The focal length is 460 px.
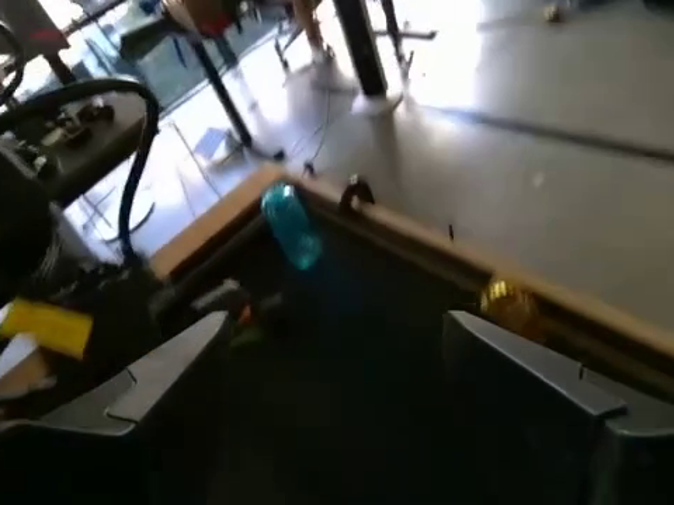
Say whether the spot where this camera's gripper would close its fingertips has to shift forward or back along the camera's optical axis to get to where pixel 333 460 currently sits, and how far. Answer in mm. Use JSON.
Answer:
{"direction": "forward", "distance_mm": 386}

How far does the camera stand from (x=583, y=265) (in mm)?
1587

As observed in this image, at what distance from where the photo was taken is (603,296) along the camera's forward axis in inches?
58.60

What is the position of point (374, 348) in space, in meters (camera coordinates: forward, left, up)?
(0.579, -0.046, -0.121)

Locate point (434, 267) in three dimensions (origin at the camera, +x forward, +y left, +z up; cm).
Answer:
(63.8, -13.3, -2.0)

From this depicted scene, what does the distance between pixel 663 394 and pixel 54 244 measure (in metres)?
0.526

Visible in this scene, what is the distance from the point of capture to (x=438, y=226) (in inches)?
75.90

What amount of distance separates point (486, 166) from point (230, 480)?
186.8 centimetres

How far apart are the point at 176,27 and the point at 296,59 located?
139.6 cm

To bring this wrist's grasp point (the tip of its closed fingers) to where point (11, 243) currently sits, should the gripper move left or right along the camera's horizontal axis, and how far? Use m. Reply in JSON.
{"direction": "left", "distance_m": 0.171}

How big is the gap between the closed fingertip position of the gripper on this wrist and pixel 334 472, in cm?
43.5

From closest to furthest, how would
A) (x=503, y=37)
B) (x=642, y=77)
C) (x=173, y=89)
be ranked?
(x=642, y=77), (x=503, y=37), (x=173, y=89)

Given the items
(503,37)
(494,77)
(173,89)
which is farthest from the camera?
(173,89)

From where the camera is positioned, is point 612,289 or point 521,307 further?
point 612,289

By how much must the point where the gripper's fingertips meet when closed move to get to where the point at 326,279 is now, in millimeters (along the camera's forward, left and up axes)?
(578, 20, -23)

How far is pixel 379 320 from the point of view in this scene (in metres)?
0.606

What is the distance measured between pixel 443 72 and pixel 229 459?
106.74 inches

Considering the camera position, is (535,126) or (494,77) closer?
(535,126)

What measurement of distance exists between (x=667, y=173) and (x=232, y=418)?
1838mm

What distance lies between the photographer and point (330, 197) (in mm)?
787

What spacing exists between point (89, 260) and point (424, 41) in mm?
3279

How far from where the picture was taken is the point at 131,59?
237.3 centimetres

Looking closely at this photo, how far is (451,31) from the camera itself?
3.089m

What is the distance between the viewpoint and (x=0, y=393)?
0.621 metres

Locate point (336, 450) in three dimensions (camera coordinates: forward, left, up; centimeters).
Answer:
(50.2, 0.1, -21.9)

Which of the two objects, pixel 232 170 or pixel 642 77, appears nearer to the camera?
pixel 642 77

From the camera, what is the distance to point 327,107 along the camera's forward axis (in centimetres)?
295.4
